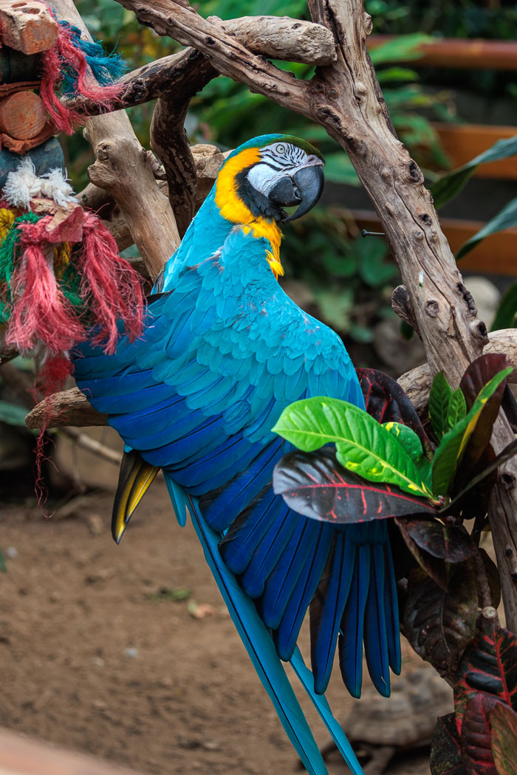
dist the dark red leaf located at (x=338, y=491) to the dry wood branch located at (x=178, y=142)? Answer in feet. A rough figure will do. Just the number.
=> 2
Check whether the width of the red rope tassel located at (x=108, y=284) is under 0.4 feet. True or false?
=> true
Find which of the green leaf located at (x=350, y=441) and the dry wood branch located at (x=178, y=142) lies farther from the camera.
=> dry wood branch
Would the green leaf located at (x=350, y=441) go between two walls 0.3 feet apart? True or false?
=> true
